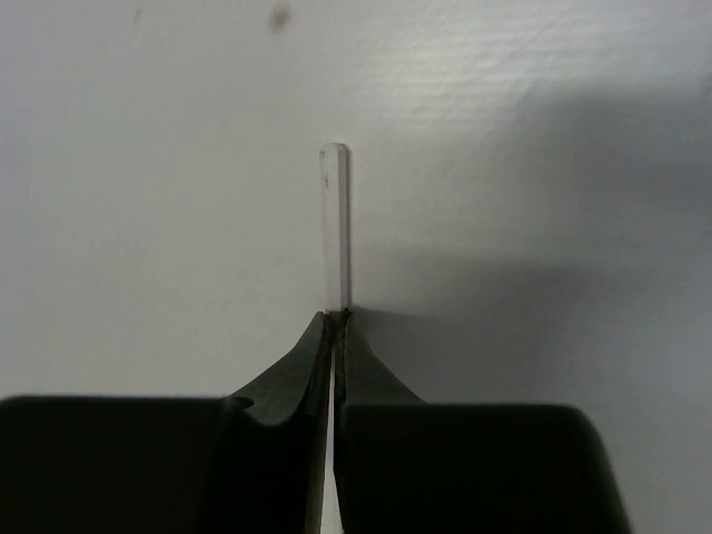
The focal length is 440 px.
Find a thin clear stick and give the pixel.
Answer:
(335,223)

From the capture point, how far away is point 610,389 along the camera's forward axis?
0.124 meters

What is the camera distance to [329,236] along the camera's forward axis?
0.143 meters

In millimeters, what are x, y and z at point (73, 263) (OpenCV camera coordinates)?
(-132, -5, 202)

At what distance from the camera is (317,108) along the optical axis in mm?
133

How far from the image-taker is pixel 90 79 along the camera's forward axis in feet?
0.541

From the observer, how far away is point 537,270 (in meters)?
0.122

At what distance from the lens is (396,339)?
14.6 cm

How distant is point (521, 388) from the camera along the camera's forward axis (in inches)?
5.28

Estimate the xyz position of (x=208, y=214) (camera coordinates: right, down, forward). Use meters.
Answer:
(-0.055, -0.022, 0.162)

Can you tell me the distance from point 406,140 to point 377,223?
1.03 inches

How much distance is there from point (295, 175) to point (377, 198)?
0.029m

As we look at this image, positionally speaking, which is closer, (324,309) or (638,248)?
(638,248)

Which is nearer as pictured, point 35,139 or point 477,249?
point 477,249

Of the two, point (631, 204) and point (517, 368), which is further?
point (517, 368)

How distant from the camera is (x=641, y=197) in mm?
107

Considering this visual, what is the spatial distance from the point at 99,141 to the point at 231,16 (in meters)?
0.079
